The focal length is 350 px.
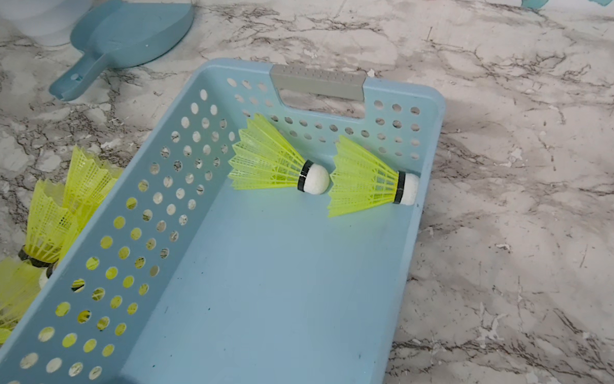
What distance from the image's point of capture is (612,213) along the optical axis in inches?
9.56

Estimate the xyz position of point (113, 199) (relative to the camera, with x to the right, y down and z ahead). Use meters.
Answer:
(-0.127, 0.007, 0.267)

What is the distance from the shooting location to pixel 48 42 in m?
0.554

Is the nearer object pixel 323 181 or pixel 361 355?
pixel 361 355

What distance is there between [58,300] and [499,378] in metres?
0.290

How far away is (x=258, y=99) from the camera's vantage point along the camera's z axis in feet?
1.070

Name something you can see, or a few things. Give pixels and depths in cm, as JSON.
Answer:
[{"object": "storage box", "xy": [252, 307], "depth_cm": 28.3}]

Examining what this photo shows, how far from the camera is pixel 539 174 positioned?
0.913ft

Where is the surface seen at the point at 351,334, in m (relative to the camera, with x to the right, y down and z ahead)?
(0.034, 0.100, 0.250)

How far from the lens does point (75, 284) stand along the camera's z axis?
0.255 metres

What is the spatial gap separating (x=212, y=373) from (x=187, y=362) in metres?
0.023

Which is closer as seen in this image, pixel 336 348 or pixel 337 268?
pixel 336 348

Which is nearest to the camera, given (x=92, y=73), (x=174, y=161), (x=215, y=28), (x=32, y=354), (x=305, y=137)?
(x=32, y=354)

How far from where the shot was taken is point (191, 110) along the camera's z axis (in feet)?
1.036

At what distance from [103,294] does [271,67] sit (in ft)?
0.654

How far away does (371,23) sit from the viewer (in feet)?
1.450

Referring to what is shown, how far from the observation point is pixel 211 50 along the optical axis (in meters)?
0.481

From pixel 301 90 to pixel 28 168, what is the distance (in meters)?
0.325
